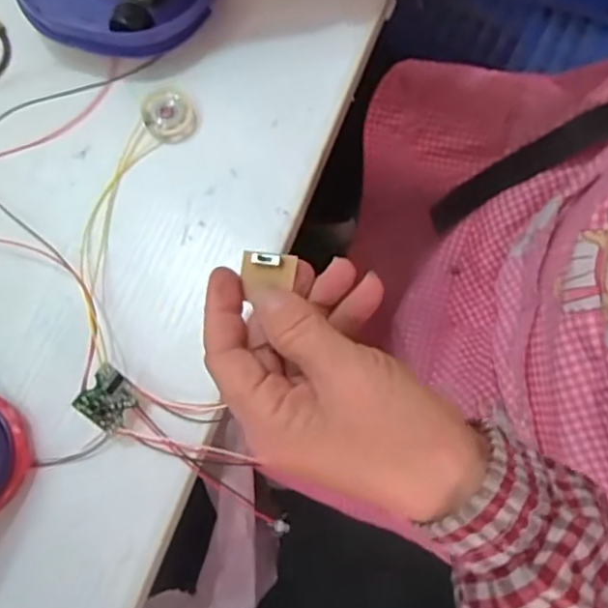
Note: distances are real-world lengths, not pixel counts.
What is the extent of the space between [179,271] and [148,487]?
10.7 cm

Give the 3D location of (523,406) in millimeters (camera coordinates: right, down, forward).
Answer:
(147, 68, 417)

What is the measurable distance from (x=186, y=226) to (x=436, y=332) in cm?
27.2

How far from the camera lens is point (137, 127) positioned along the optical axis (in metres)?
0.33

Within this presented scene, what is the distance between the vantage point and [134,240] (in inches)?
12.64

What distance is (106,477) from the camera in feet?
0.96

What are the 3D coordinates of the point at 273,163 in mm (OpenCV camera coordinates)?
(-16, -74, 332)

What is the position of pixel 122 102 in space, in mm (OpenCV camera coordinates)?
(-97, -108, 335)

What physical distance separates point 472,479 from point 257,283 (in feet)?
0.38

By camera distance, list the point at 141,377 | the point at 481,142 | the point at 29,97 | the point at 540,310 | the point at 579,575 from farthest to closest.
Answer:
the point at 481,142 → the point at 540,310 → the point at 29,97 → the point at 141,377 → the point at 579,575

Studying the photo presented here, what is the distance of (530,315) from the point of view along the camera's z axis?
0.42m

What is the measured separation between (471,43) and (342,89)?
1.706ft

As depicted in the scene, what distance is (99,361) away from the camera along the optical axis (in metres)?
0.29

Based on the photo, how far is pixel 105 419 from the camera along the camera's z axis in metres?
0.28

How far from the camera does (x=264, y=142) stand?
33.4cm

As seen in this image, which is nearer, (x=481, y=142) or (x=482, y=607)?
(x=482, y=607)

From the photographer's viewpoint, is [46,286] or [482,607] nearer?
[482,607]

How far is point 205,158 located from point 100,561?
0.21m

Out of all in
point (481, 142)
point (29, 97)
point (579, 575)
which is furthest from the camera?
point (481, 142)

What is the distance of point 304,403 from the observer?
0.23m

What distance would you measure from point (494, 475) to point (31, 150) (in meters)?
0.28

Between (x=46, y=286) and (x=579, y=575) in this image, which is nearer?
(x=579, y=575)

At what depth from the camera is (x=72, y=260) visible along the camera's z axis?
31.7 cm
